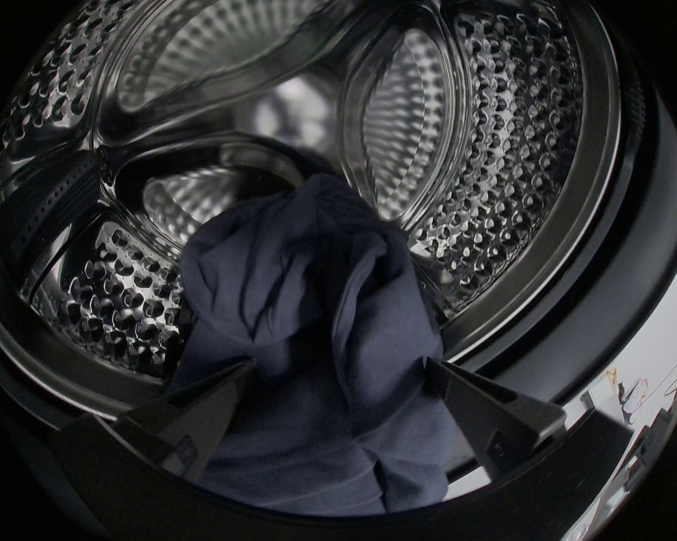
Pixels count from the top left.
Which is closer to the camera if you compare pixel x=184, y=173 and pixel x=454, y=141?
Pixel x=184, y=173

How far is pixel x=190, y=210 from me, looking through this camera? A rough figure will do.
Approx. 0.20 m

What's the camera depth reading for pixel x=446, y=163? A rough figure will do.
Approx. 0.25 m

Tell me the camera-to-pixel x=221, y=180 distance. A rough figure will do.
Approx. 0.18 m

